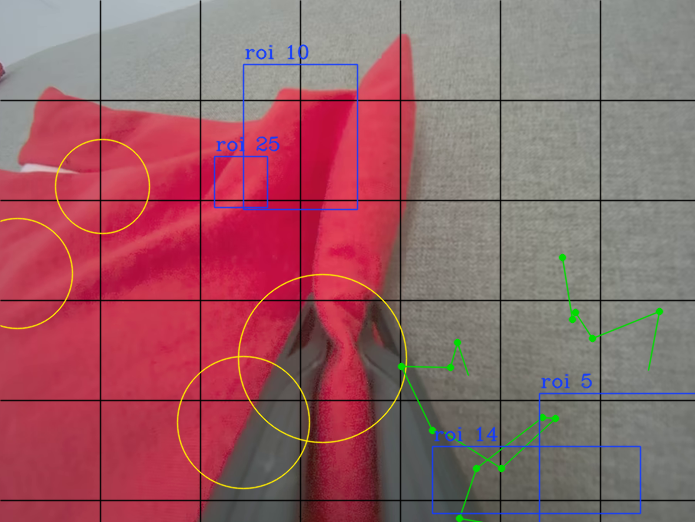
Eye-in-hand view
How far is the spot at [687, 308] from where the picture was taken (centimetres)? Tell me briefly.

Close to 8.4cm.

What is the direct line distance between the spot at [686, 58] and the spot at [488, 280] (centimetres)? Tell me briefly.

10.7cm or so.

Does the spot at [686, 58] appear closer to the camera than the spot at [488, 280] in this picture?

no

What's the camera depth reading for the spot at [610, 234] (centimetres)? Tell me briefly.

I'd estimate 9.9cm.

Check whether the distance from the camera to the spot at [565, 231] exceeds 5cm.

yes

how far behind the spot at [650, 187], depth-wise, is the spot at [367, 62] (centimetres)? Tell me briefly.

Looks like 7.1cm.

